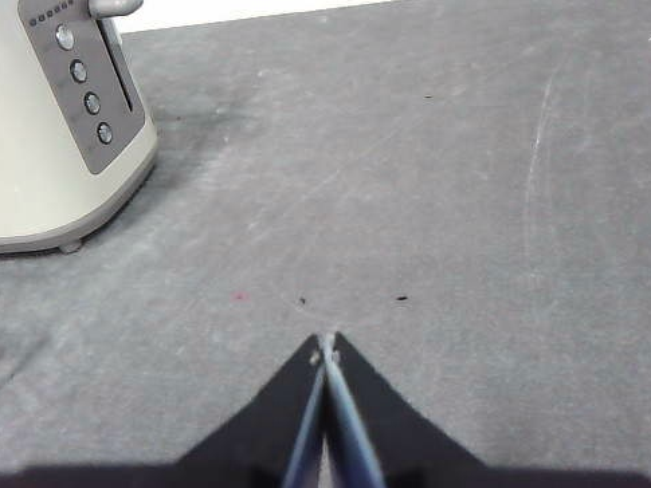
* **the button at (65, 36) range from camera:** 350 mm
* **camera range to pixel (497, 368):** 265 mm
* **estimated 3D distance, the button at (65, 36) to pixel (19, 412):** 209 mm
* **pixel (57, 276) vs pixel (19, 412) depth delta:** 84 mm
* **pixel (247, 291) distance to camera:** 334 mm
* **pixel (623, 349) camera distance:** 262 mm
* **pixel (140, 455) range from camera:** 260 mm
